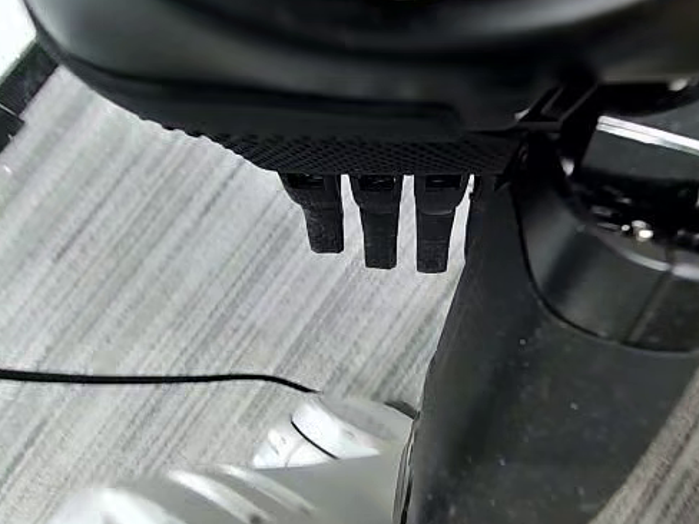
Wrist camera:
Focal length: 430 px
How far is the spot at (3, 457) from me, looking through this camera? 55.7 centimeters
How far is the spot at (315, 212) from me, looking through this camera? 15.4 centimeters
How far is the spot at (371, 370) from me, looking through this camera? 48.0 centimeters
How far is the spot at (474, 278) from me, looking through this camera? 5.9 centimeters
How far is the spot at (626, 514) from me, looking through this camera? 42.6 centimeters
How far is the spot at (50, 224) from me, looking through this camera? 56.8 centimeters
